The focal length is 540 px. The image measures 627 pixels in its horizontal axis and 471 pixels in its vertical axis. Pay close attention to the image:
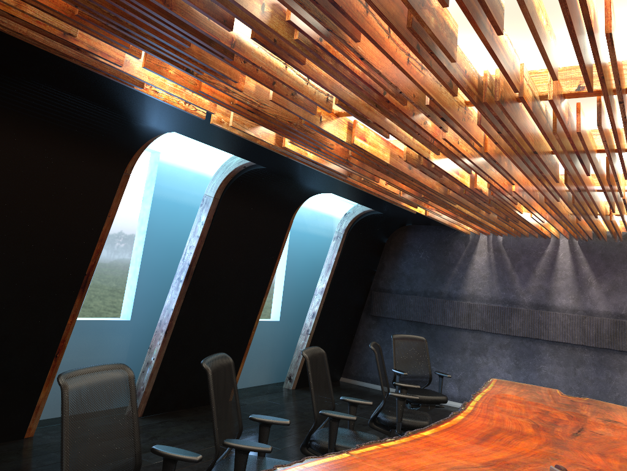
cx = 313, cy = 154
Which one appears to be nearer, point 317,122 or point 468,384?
point 317,122

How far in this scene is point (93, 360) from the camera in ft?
21.1

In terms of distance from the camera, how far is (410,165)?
5.38m

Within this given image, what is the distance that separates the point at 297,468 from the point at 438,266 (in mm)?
7469

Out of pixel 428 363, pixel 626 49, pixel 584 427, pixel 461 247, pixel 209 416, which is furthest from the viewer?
pixel 461 247

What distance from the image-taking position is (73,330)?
6228mm

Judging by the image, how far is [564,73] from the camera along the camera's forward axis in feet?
11.1

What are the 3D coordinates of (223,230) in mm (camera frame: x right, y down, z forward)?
(-1142, 961, 6791)

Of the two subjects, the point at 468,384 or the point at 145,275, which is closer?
the point at 145,275

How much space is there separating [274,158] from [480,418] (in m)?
3.14

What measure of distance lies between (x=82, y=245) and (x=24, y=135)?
50.1 inches

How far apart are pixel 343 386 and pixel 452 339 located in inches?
85.8

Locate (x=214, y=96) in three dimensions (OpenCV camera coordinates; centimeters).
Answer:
(-67, -39, 362)

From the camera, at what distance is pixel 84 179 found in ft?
16.8

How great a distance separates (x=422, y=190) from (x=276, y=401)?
4198 millimetres

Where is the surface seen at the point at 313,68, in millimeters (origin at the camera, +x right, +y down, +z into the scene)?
(2, -496, 3107)

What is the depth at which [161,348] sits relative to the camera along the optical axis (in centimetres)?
643

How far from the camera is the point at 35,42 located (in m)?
3.02

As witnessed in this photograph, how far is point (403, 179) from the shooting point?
564 centimetres

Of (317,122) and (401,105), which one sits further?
(317,122)

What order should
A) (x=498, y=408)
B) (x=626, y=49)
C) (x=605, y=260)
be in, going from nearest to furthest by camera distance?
(x=626, y=49), (x=498, y=408), (x=605, y=260)

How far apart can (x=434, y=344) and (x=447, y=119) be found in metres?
7.12

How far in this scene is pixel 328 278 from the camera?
9.19m
